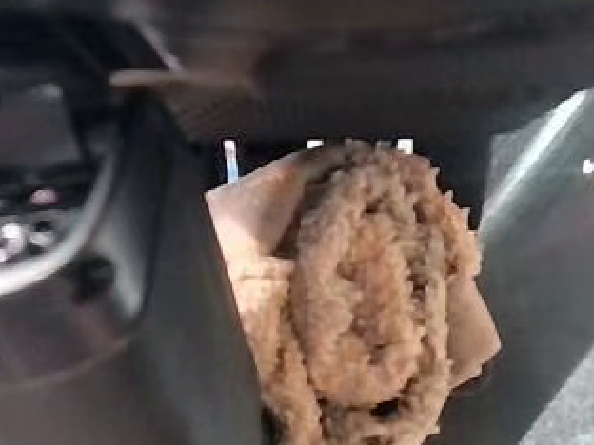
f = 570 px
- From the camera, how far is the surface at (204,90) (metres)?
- 0.067m
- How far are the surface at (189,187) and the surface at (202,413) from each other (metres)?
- 0.027m
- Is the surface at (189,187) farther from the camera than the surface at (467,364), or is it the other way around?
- the surface at (467,364)
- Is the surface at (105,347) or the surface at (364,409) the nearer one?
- the surface at (105,347)
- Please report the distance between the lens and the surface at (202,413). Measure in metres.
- 0.068m
